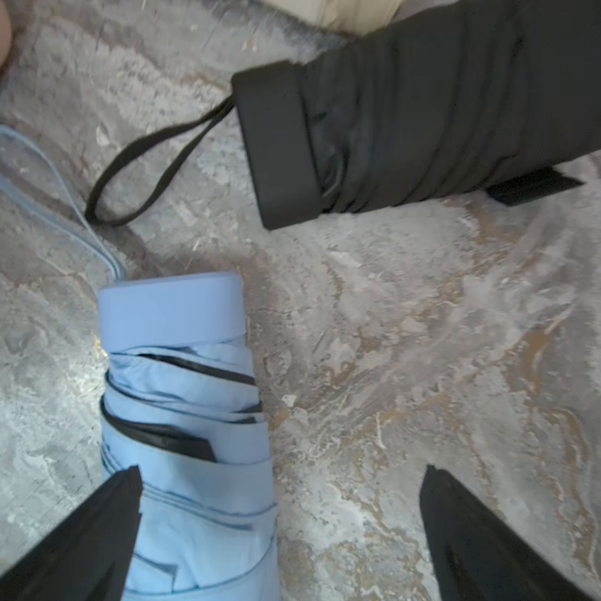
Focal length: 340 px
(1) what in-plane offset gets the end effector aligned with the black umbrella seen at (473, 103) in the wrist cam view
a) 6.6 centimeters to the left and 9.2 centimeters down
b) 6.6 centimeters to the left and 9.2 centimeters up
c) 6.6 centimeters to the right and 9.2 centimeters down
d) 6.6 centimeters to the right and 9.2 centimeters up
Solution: d
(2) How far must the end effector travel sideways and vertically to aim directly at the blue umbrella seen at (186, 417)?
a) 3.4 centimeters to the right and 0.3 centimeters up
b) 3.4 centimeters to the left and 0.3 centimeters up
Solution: b
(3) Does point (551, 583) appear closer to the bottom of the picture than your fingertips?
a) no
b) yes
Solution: b
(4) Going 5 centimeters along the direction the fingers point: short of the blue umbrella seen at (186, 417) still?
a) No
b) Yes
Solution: a
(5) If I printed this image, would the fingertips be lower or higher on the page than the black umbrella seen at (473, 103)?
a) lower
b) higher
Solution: a
